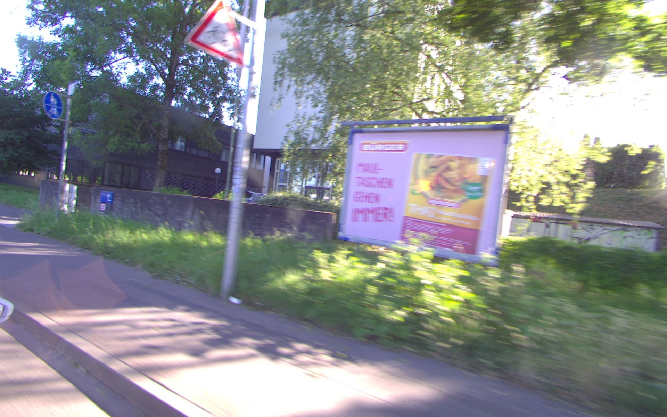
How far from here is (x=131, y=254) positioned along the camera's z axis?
21.2ft

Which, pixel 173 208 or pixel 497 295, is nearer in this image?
pixel 497 295

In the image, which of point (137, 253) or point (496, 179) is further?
point (496, 179)

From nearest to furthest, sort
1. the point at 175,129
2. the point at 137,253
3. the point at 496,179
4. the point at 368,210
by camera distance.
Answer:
1. the point at 137,253
2. the point at 496,179
3. the point at 368,210
4. the point at 175,129

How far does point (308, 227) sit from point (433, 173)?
3562 millimetres

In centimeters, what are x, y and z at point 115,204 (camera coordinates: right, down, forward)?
(-671, -39, 1046)

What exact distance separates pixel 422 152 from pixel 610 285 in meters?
4.34

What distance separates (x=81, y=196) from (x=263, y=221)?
9.94 meters

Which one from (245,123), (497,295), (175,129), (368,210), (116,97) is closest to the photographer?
(245,123)

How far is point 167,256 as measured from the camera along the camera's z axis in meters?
6.34

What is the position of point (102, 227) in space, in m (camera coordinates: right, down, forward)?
(-5.36, 0.22, 7.89)

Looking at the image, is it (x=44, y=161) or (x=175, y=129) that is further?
(x=175, y=129)

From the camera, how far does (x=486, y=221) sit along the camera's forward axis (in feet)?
23.6

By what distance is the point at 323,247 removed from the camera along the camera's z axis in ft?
27.9

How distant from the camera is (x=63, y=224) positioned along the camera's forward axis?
825 centimetres

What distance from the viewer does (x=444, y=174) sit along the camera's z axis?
25.1ft

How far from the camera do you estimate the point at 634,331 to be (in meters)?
4.07

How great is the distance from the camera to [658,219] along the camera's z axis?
22478mm

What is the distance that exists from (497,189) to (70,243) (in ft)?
30.5

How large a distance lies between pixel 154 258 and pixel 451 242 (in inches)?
238

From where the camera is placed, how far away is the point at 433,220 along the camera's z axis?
7792mm

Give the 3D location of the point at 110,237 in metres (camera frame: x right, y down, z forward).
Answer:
(-4.49, 0.38, 6.85)

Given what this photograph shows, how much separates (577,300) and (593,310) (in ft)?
2.23
